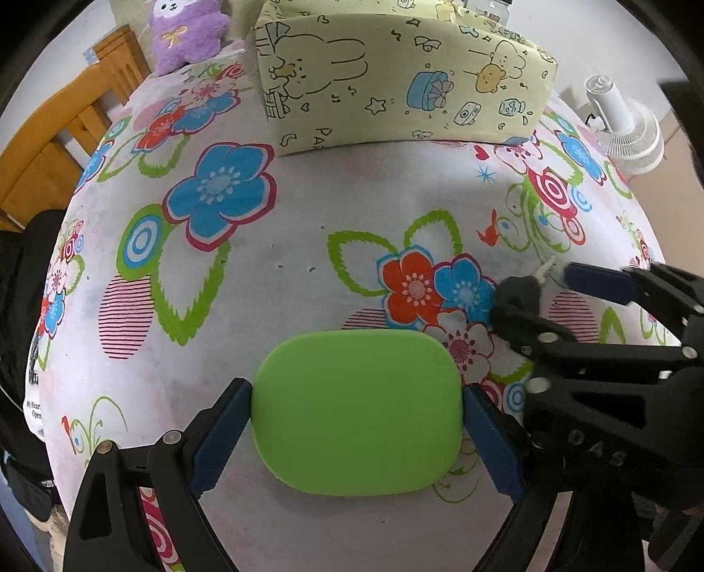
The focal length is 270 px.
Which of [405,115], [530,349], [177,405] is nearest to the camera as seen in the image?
[530,349]

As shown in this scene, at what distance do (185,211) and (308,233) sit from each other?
0.293 ft

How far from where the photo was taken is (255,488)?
0.104 m

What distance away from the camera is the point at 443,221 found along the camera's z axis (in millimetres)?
147

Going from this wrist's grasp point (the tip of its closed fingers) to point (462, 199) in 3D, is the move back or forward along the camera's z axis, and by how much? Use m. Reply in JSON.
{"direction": "forward", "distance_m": 0.022}

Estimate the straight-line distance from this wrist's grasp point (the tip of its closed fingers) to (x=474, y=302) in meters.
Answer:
0.075

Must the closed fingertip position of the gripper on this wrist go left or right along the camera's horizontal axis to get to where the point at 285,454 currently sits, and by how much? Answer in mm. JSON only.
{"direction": "left", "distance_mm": 28}

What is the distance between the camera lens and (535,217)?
0.155m

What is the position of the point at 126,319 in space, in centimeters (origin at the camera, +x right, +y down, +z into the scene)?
(-14.0, 0.8, 12.2)

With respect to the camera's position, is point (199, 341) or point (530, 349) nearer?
point (530, 349)

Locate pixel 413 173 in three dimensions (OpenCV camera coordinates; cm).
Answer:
(3.8, -8.6, 15.7)

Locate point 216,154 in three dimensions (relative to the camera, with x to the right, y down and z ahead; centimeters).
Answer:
(-10.2, -11.4, 15.8)

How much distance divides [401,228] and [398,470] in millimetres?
121

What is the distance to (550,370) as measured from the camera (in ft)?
0.232

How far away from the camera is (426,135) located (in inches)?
6.22

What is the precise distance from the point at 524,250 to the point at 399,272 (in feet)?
0.288

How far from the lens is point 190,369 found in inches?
4.66

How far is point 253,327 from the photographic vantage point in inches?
4.96

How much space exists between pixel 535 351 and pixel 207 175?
0.214 metres

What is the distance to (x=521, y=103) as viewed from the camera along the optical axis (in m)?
0.123

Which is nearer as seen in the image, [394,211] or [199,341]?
[199,341]

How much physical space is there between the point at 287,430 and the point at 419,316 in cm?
8.1

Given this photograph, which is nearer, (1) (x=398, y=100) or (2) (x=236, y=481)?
(2) (x=236, y=481)

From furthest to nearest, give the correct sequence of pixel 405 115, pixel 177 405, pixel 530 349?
pixel 405 115 → pixel 177 405 → pixel 530 349

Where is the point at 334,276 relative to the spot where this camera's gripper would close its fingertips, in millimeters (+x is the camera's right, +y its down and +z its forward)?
(-10, -50, 4)

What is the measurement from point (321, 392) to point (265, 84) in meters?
0.154

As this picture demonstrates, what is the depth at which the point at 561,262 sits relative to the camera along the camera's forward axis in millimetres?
146
